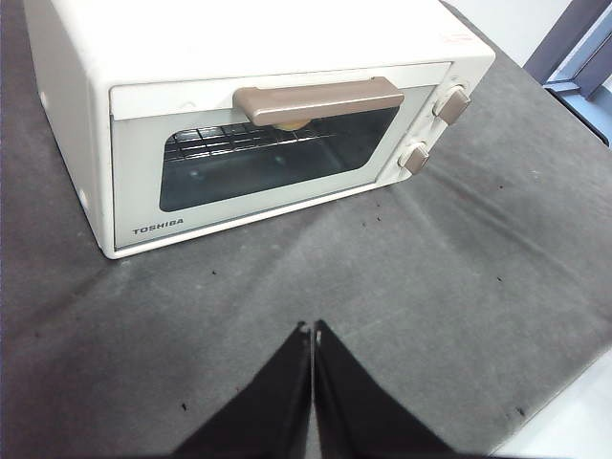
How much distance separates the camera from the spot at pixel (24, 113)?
Approx. 0.450 metres

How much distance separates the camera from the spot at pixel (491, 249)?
Approx. 0.561 metres

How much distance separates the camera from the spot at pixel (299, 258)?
Approx. 0.452 metres

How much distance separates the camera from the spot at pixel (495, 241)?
Approx. 0.574 metres

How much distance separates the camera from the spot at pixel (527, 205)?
Approx. 0.649 metres

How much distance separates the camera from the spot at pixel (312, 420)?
Approx. 0.356 metres

